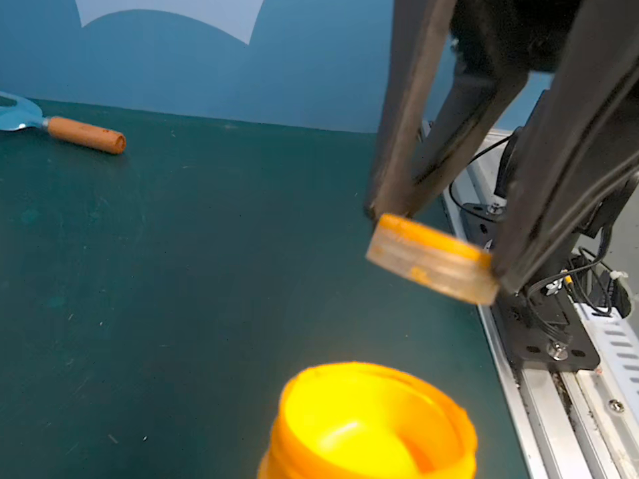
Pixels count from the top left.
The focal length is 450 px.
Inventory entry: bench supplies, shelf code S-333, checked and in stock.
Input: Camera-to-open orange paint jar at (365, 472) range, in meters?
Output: 0.062
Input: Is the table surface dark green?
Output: Yes, it is dark green.
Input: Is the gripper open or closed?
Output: It is partly closed, with its fingers gripping an object between them.
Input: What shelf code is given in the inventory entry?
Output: S-333
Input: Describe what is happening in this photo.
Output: A dark gripper is holding an orange and clear lid-like piece above a dark green table. Below it is an open yellow-orange container, and a tool with a brown handle lies at the far left. A blue wall is behind the table, and metal rails with black hardware and cables run along the right side.
